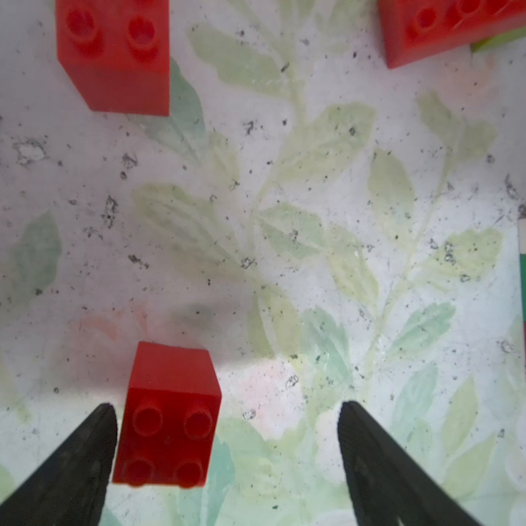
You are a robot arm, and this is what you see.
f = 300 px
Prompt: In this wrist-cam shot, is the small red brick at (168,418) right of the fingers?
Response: No

